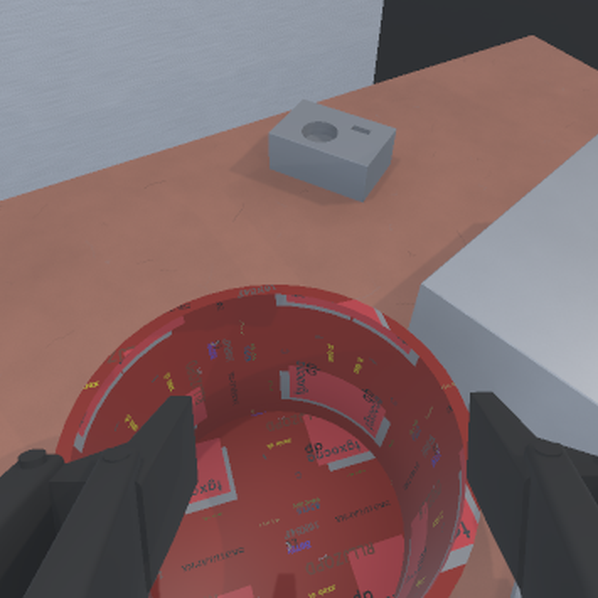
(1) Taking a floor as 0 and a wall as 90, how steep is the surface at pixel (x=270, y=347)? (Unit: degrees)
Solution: 86°.
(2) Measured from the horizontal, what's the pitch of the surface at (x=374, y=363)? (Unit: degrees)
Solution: 86°.
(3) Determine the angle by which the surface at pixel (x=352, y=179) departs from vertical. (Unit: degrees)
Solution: 0°.
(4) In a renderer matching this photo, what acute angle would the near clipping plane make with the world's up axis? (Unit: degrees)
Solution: 51°.
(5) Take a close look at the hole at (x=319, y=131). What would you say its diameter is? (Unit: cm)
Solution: 2.4 cm.
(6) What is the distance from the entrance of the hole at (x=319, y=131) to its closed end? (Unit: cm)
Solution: 1.0 cm.
